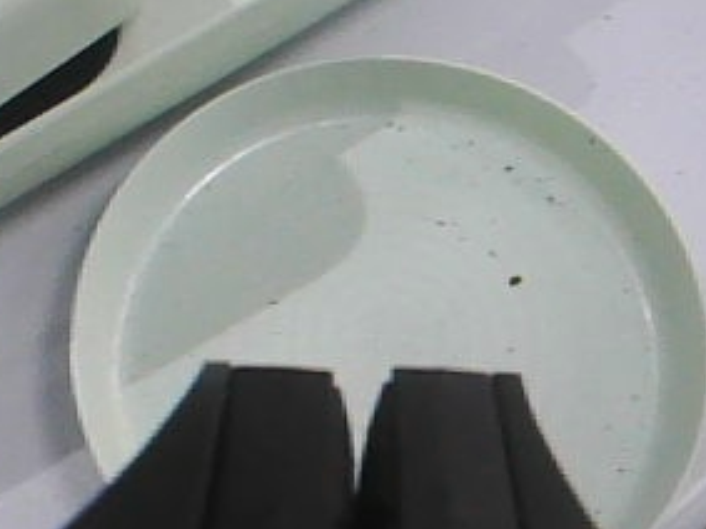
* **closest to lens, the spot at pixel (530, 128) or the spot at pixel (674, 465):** The spot at pixel (674, 465)
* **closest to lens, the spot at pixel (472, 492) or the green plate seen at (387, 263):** The spot at pixel (472, 492)
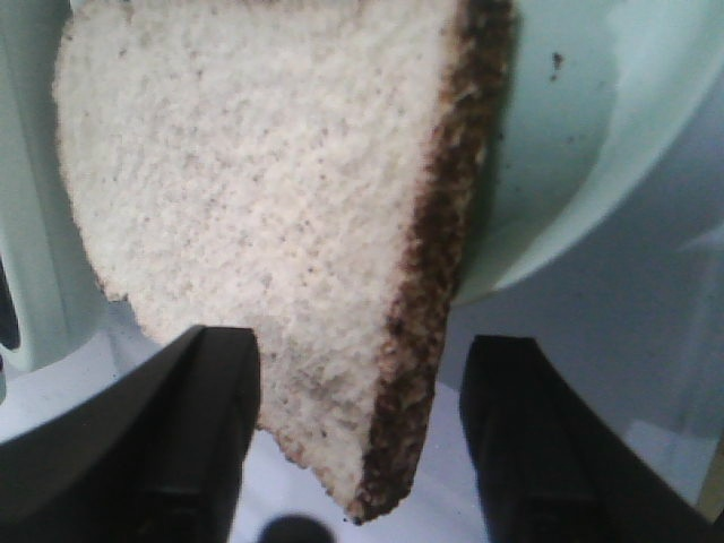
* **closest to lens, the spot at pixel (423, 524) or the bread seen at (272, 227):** The bread seen at (272, 227)
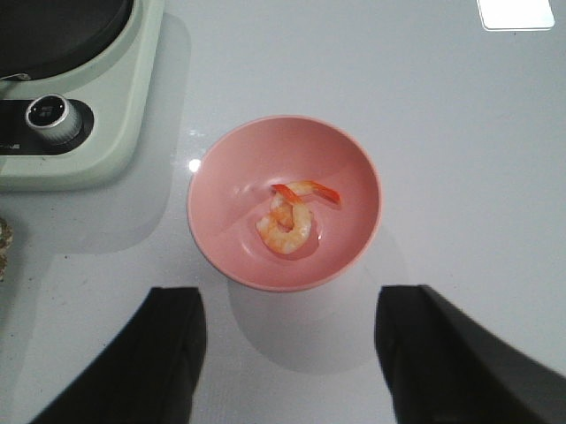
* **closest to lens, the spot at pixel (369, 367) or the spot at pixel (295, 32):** The spot at pixel (369, 367)
